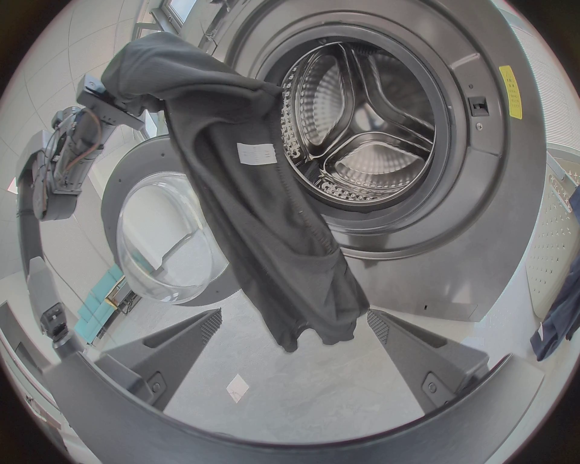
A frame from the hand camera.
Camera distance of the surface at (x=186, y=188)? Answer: 275 mm
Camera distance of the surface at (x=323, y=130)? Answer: 461 mm
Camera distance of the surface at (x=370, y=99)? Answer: 300 mm
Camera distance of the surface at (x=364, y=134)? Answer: 386 mm
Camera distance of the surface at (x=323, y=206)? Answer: 339 mm
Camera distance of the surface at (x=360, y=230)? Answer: 271 mm
